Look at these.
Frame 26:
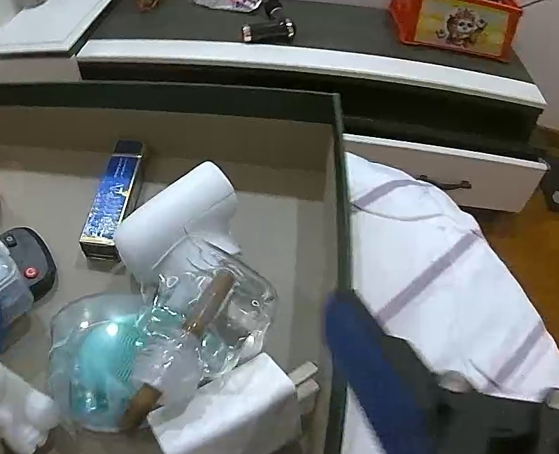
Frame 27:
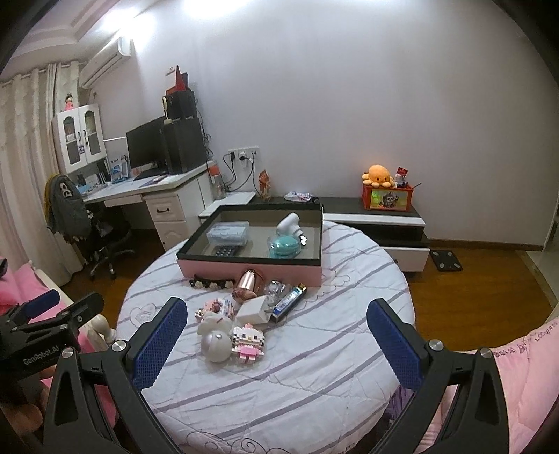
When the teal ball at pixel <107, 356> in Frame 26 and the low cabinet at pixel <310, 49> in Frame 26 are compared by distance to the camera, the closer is the teal ball.
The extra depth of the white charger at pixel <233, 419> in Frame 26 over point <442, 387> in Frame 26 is 5.9 centimetres.
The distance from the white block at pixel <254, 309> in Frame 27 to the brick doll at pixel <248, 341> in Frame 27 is 4.9 centimetres.
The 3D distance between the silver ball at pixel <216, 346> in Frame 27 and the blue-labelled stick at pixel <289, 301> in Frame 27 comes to 13.4 centimetres.
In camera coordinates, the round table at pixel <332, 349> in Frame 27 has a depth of 25.7 centimetres.
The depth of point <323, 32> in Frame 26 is 100.0 centimetres.
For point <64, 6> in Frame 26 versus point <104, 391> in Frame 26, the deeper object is point <64, 6> in Frame 26.
